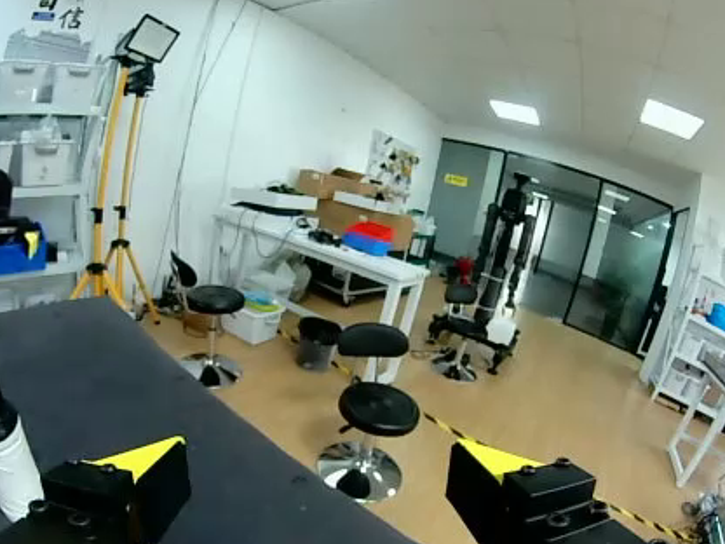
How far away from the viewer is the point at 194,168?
2437mm

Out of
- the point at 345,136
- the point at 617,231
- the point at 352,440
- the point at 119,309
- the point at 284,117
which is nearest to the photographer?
the point at 119,309

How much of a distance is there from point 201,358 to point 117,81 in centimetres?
161.7

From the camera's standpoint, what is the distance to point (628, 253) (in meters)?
4.109

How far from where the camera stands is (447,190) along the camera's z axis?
5578mm

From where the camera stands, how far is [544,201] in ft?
15.643

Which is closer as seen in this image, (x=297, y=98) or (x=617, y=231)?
(x=297, y=98)

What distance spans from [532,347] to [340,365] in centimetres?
221.8

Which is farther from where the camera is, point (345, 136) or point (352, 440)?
point (345, 136)

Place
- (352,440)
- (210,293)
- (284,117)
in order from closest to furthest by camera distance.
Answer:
1. (352,440)
2. (210,293)
3. (284,117)

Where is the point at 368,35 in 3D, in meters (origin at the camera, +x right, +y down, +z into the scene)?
(0.114, -2.129, 2.812)

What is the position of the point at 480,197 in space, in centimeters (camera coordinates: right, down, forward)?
(178.5, -114.5, 531.1)

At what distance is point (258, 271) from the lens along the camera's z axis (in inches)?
117.41

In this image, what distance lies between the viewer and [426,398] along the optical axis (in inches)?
83.38

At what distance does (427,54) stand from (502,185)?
8.686 feet

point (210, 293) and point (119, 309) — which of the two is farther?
point (210, 293)

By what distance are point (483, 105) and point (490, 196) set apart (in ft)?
5.035

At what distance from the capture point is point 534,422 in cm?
207.1

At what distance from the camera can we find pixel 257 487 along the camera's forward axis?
347 millimetres

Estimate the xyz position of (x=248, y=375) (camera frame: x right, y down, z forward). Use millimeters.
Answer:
(-641, 579, 1940)

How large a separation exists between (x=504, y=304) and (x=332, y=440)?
2105 mm

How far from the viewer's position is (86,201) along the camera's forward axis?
154.0cm

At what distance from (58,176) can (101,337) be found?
4.284 feet
